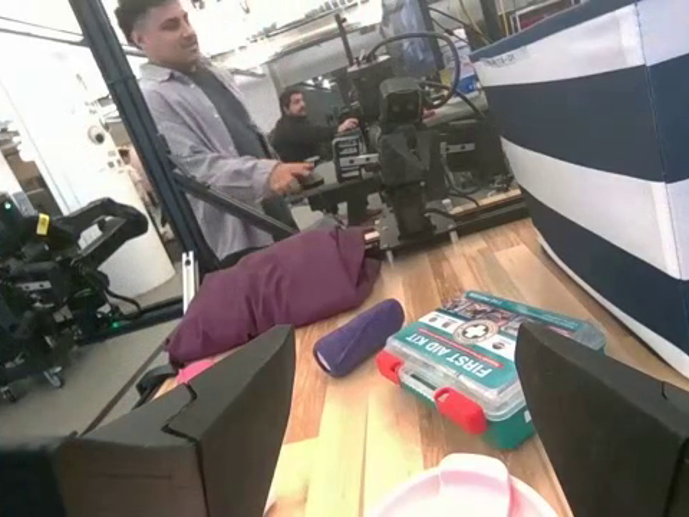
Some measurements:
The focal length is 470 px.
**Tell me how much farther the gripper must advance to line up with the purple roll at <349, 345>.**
Roughly 317 mm ahead of the tips.

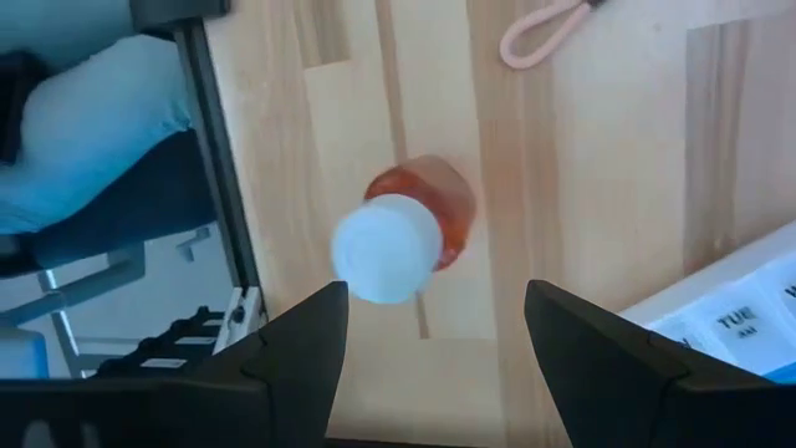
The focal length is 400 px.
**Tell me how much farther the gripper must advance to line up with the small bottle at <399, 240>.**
Roughly 18 mm ahead of the tips.

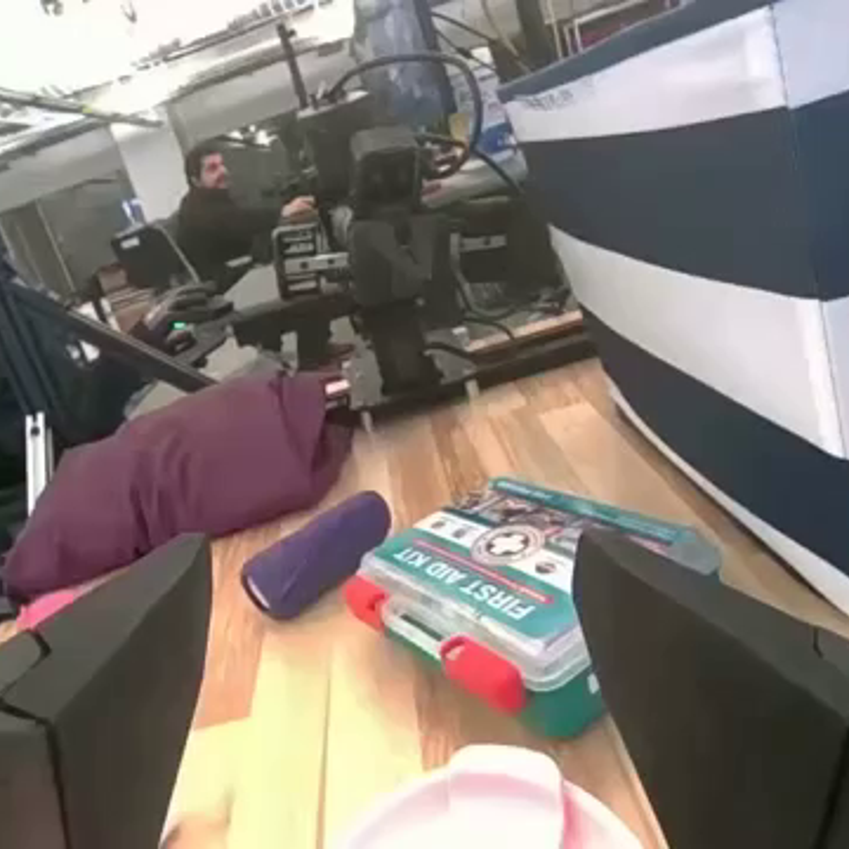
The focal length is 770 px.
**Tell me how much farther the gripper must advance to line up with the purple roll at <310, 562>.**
Roughly 321 mm ahead of the tips.

